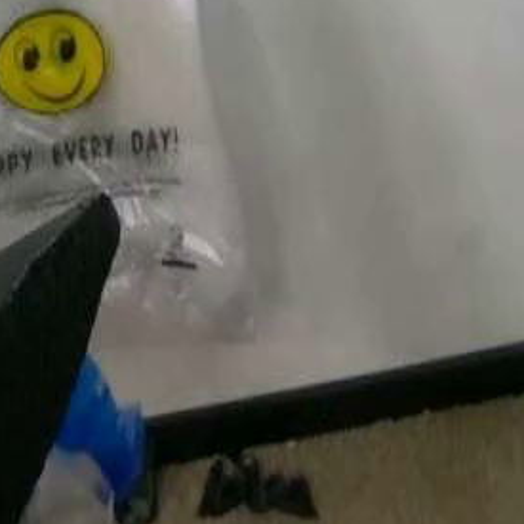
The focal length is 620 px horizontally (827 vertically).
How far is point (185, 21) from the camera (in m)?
0.404
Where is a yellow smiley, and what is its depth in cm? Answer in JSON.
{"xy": [50, 61], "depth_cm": 47.7}
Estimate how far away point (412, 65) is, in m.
0.538
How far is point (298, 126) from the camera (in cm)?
55.6
